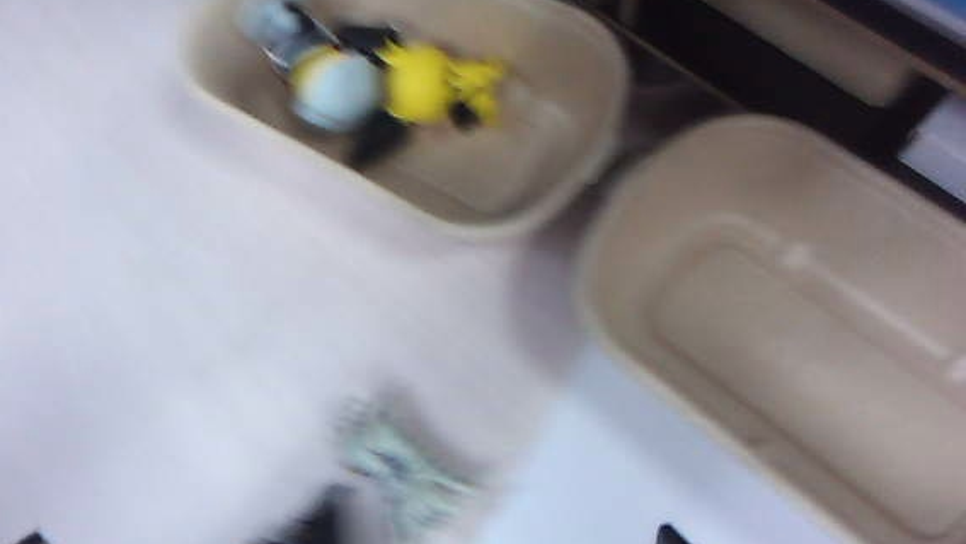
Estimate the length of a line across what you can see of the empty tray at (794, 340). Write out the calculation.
Physical span ≈ 10.5 cm
Edges: (735, 444), (917, 203)
Apparent span = √((917 - 735)² + (444 - 203)²) = 302 px
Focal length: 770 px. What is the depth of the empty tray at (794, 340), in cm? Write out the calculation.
Depth = focal length × physical span / apparent span = 770 × 10.5 / 302 = 26.8 cm
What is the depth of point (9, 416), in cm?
31.8
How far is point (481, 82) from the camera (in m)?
0.340
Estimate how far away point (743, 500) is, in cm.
27.7
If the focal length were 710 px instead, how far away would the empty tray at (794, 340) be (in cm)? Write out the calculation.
Depth = focal length × physical span / apparent span = 710 × 10.5 / 302 = 24.7 cm
